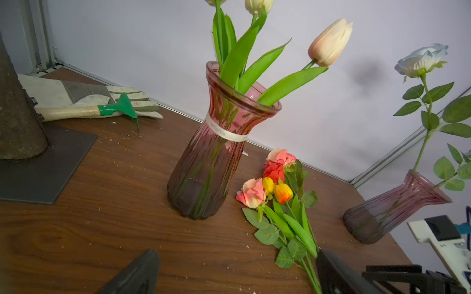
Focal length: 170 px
wrist image vertical delta from the gripper axis to the wooden handle located at (x=76, y=112): 1.0 inches up.
lateral correction for the wooden handle located at (x=76, y=112): 11.6 inches to the left.
the wooden handle located at (x=76, y=112) axial distance ahead of gripper: 9.8 inches.
